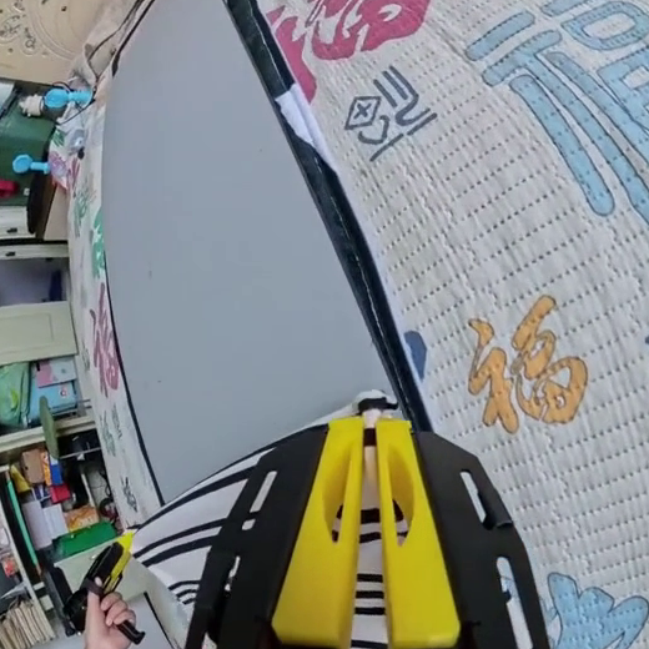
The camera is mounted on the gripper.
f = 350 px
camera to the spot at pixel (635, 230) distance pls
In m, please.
0.177
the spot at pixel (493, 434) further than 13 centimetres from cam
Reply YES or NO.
YES
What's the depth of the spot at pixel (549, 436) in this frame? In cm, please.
20.3
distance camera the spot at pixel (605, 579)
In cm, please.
15.9
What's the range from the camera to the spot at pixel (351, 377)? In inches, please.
11.4
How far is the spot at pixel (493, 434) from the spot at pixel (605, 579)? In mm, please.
151
